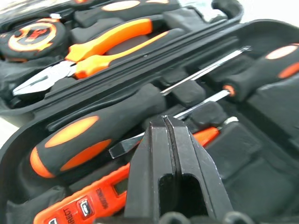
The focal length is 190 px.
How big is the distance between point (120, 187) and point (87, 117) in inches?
1.82

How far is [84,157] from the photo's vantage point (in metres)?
0.11

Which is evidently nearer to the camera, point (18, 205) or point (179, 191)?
point (179, 191)

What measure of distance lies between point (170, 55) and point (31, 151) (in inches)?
4.59

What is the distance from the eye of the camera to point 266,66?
0.445ft

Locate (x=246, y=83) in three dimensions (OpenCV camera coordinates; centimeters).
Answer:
(6.9, -2.1, 12.9)

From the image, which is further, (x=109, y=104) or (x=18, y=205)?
(x=109, y=104)

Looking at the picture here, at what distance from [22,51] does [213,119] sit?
16.8 centimetres

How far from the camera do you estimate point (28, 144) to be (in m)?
0.11

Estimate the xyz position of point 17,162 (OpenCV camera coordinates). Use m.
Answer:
(-0.076, 0.028, 0.104)

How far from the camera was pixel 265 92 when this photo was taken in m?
0.12

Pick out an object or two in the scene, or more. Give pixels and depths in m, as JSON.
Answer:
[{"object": "screwdrivers", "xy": [94, 132], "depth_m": 0.105}]

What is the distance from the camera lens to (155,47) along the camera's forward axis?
151mm

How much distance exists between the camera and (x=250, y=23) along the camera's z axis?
0.16 meters

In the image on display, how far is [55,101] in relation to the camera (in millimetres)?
120

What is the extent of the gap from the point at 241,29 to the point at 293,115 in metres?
0.09

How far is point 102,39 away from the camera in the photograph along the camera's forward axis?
16.3 cm

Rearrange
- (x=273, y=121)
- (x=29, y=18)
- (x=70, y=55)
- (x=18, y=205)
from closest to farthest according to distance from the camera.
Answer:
(x=18, y=205)
(x=273, y=121)
(x=70, y=55)
(x=29, y=18)
